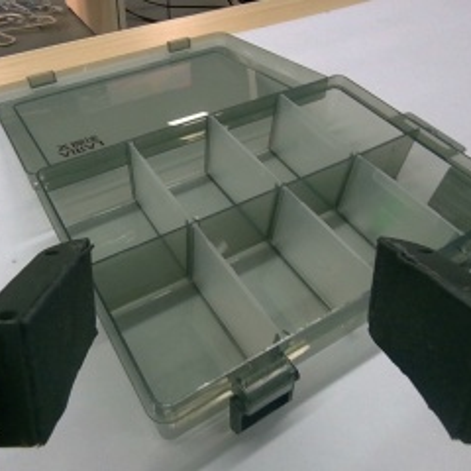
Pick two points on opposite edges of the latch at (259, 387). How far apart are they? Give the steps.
Physical span ≈ 2.7 cm
Edge pixels: (230, 408), (293, 365)
Apparent span = √((293 - 230)² + (408 - 365)²) = 76 px
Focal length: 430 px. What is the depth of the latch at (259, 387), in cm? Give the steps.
Distance from the camera = focal length × physical span / apparent span = 430 × 2.7 / 76 = 15.3 cm
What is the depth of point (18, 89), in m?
0.309
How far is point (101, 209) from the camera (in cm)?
23.8
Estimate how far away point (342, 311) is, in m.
0.158
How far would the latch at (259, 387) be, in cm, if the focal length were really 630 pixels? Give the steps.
Distance from the camera = focal length × physical span / apparent span = 630 × 2.7 / 76 = 22.4 cm
